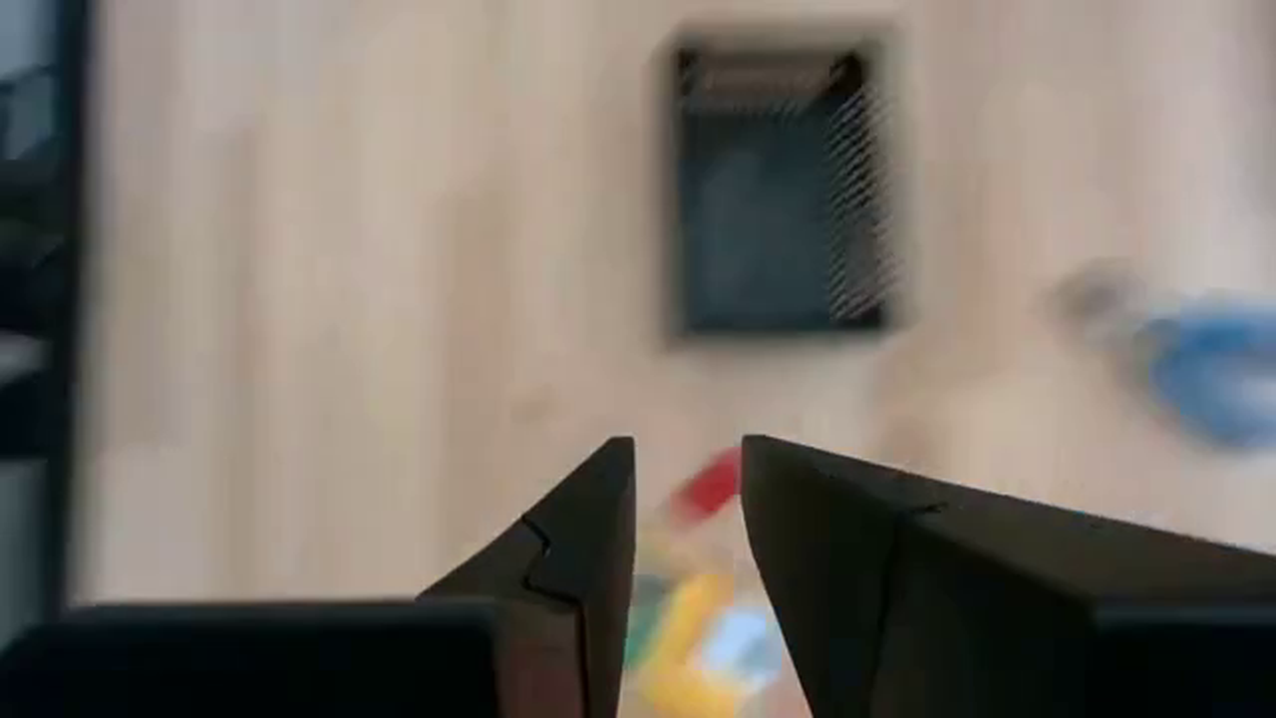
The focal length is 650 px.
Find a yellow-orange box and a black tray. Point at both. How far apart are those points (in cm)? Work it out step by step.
Yellow-orange box: pixel (682, 685), depth ≈ 34.2 cm
Black tray: pixel (778, 190), depth ≈ 36.5 cm
Difference in the image plane ≈ 27.3 cm
Depth difference = 36.5 - 34.2 = 2.3 cm
Distance = √(difference in the image plane² + depth difference²) = √(27.3² + 2.3²) = 27.4 cm
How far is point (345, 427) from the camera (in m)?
0.35
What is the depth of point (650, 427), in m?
0.35
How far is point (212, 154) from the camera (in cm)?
36.3
